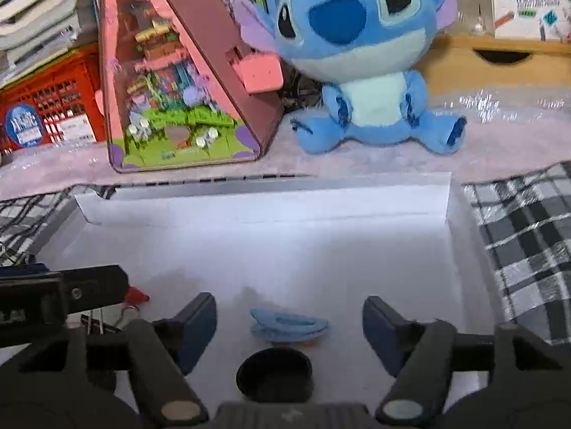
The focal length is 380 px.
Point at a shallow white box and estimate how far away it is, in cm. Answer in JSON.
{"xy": [307, 246], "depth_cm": 23.4}
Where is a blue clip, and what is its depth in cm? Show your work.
Location: (273, 327)
Opposite edges: (254, 323), (320, 335)
Apparent size = √((320 − 254)² + (335 − 323)²) = 67 px
Actual size ≈ 3.4 cm
Depth = focal length × actual size / apparent size = 380 × 3.4 / 67 = 19.3 cm
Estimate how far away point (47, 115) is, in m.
0.476
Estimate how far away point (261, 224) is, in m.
0.259
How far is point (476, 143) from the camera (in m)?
0.324
